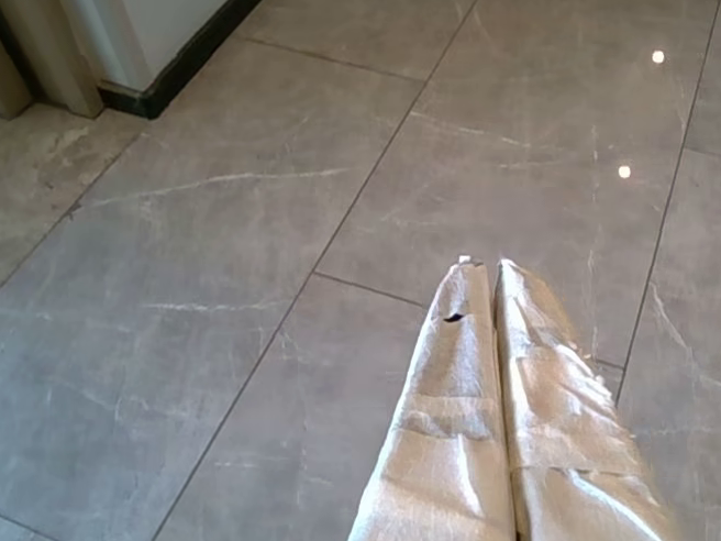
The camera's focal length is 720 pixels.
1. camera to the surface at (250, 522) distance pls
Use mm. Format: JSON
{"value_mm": 733}
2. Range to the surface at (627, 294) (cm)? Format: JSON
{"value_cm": 87.5}
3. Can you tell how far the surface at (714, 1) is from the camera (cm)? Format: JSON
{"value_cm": 125.4}
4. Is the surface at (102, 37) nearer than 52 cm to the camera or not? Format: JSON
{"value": false}
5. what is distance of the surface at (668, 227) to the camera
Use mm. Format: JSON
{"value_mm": 939}
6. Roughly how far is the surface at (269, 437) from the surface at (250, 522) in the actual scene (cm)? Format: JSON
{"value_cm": 9.7}
